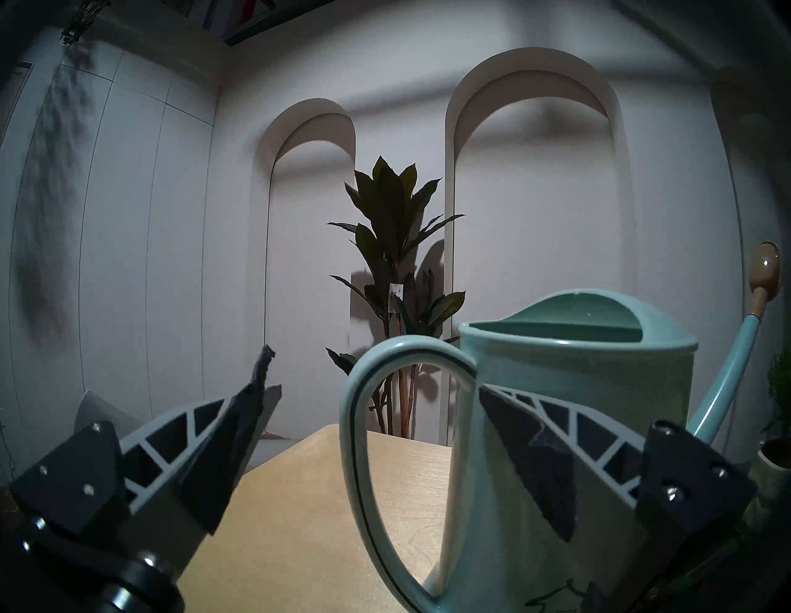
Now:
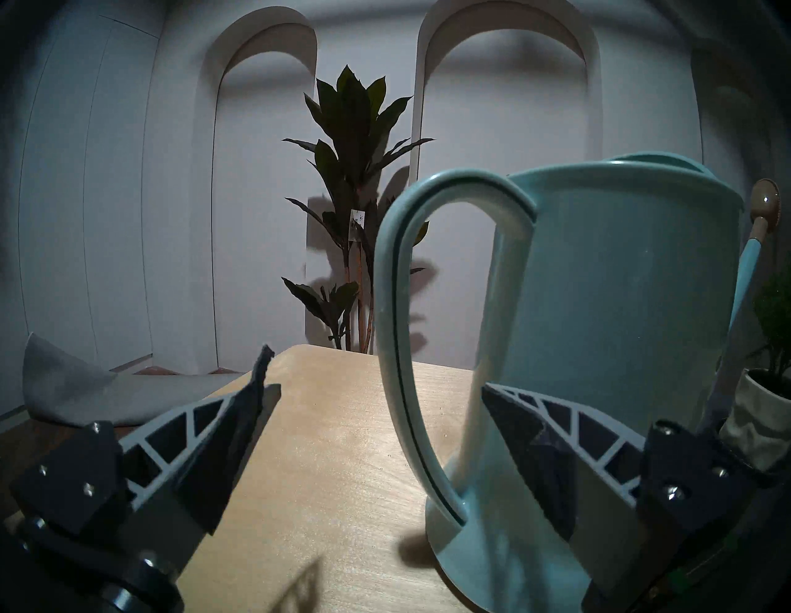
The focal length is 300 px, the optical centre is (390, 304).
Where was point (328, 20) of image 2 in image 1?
[363, 110]
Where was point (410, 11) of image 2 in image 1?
[436, 95]
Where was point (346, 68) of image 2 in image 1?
[380, 159]
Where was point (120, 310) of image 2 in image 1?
[175, 373]
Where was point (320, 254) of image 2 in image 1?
[362, 324]
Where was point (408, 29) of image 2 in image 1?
[435, 112]
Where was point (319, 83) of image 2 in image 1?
[357, 173]
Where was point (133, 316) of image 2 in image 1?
[188, 379]
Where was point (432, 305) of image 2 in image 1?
hidden
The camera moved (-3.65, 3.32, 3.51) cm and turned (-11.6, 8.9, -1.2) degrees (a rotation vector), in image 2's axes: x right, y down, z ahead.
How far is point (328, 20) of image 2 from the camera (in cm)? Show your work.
Match in image 1: (363, 110)
Lens distortion: too large to triangulate
Depth ≈ 125.6 cm
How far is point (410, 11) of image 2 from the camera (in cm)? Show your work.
Match in image 1: (436, 95)
Lens distortion: too large to triangulate
Depth ≈ 116.5 cm
